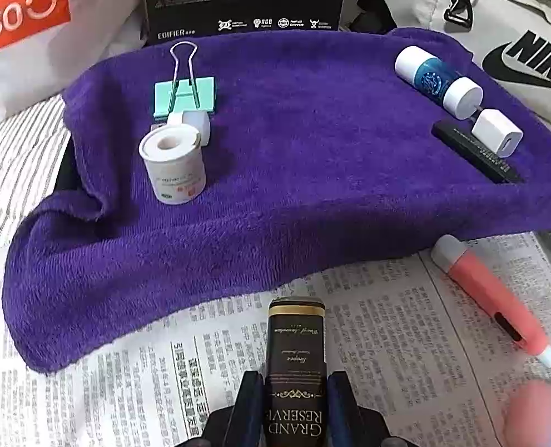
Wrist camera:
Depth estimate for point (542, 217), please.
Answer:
about 16.7 centimeters
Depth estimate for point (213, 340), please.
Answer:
about 13.0 centimeters
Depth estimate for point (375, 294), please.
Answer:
about 14.5 centimeters
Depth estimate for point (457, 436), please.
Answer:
about 10.2 centimeters
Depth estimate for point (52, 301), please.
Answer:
about 10.8 centimeters
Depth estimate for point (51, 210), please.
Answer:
about 12.3 centimeters
